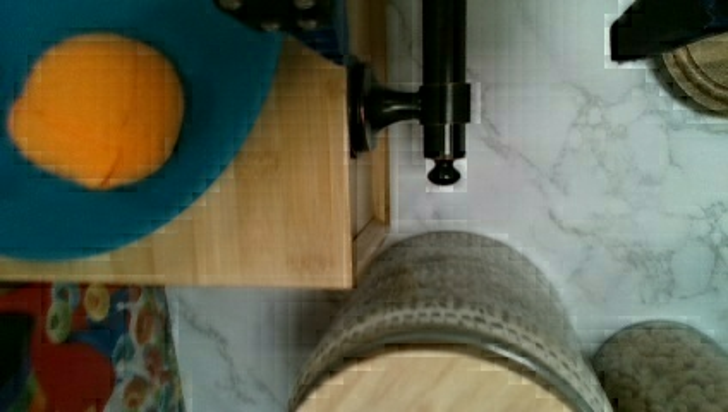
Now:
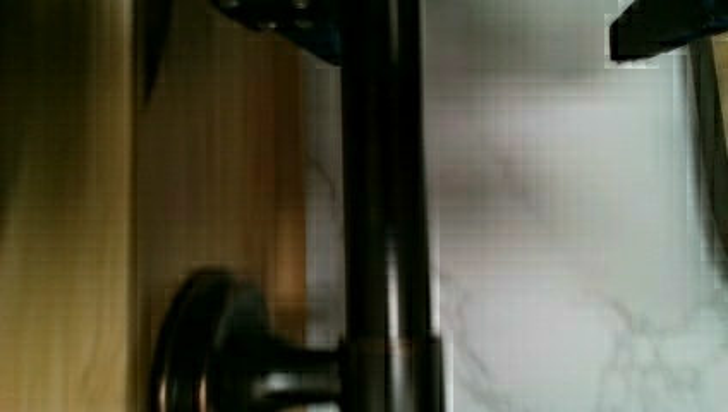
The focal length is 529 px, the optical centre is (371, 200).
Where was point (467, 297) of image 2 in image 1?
[488, 87]
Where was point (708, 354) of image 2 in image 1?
[634, 117]
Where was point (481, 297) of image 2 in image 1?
[496, 87]
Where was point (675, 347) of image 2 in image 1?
[614, 113]
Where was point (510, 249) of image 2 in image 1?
[517, 55]
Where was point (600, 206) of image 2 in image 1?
[576, 25]
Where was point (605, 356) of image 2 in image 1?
[570, 120]
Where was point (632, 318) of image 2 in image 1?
[589, 96]
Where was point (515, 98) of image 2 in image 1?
out of view
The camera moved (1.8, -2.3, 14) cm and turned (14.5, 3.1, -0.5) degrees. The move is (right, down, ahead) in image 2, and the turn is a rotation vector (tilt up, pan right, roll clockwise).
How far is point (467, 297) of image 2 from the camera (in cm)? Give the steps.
Same point in image 1: (488, 87)
Lens distortion: small
With the camera's turn undone = (488, 87) rotated by (-14.5, -3.1, 0.5) degrees = (456, 224)
Parallax in y = 224 - 297 = -73 px
Pixels from centre = 224 - 200 = 24 px
Depth = (focal length × move down - pixels from centre × move ahead) / parallax = (529 × (-2.3) - 24 × 14) / (-73) = (-1216.7 - 336) / (-73) = -1552.7 / (-73) = 21.3 cm
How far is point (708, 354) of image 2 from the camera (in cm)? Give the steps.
Same point in image 1: (634, 117)
Lens distortion: small
With the camera's turn undone = (634, 117) rotated by (-14.5, -3.1, 0.5) degrees = (598, 254)
Parallax in x = 598 - 708 = -110 px
Pixels from centre = 598 - 371 = 227 px
Depth = (focal length × move right - pixels from centre × move ahead) / parallax = (529 × 1.8 - 227 × 14) / (-110) = (952.2 - 3178) / (-110) = -2225.8 / (-110) = 20.2 cm
